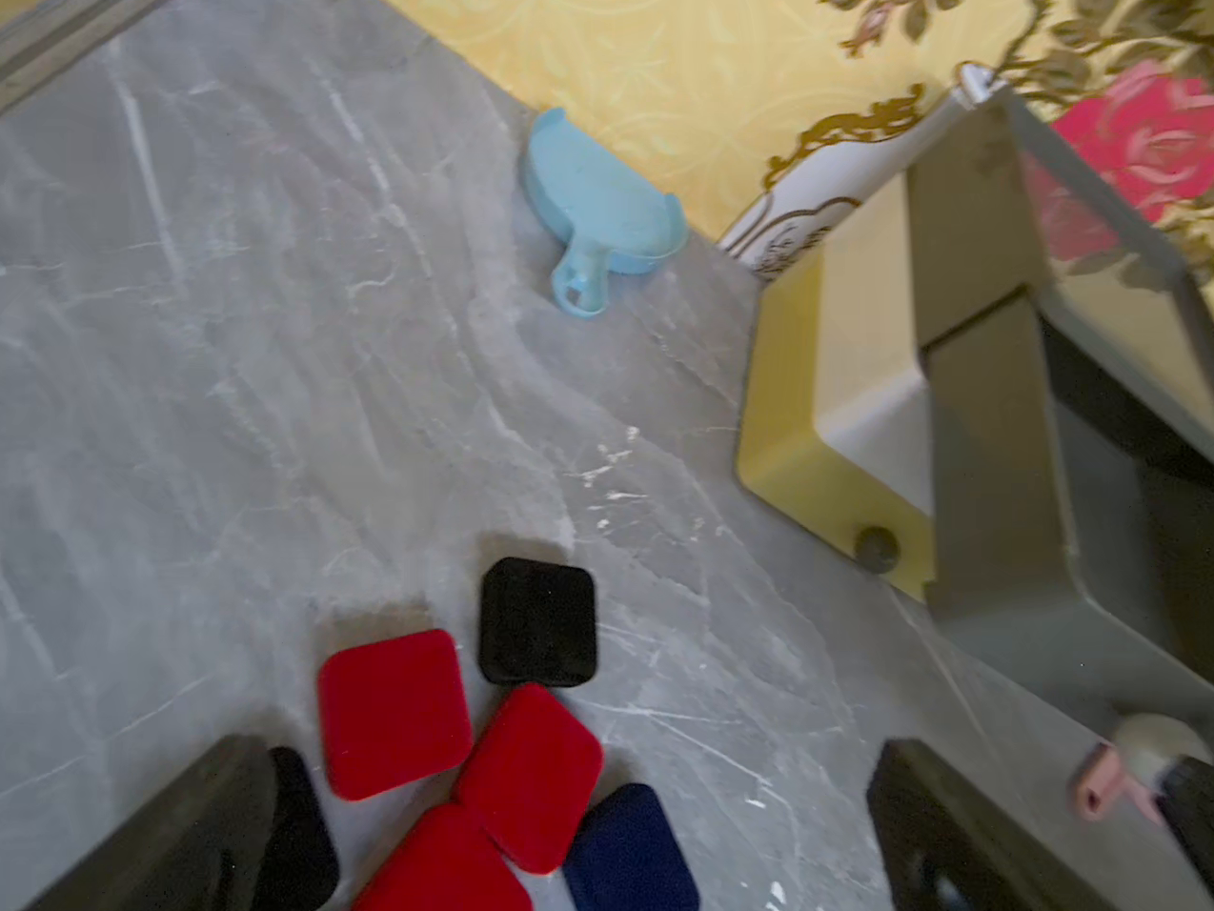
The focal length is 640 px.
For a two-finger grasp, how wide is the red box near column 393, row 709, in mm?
Roughly 60 mm.
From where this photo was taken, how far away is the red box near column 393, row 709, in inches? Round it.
11 in, roughly.
